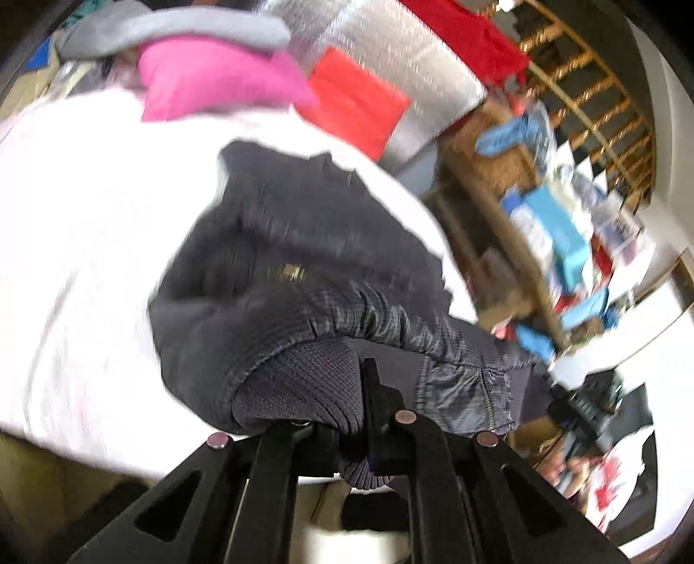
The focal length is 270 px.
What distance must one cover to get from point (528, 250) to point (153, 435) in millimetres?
863

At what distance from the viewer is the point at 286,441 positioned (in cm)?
6.6

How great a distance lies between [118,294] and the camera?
0.17 meters

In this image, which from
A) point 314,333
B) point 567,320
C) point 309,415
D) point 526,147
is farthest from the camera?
point 567,320

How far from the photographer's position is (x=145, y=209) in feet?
0.70

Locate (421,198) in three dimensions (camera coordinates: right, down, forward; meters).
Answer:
(0.393, -0.528, 1.294)

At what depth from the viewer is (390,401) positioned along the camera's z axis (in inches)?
3.47

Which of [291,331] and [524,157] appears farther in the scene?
[524,157]

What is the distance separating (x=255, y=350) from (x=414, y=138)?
4.023ft

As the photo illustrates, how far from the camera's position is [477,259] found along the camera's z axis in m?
1.01

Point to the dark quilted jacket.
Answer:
(312, 260)

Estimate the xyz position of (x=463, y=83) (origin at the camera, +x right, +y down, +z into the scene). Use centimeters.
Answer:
(48.9, -90.2, 76.4)

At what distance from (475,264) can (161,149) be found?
108.9 centimetres

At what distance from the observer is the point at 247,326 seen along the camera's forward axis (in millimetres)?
95

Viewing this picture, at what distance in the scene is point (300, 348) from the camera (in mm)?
95

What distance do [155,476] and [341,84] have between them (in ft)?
3.57

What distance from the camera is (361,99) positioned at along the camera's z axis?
774mm

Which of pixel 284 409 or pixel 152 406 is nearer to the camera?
pixel 284 409
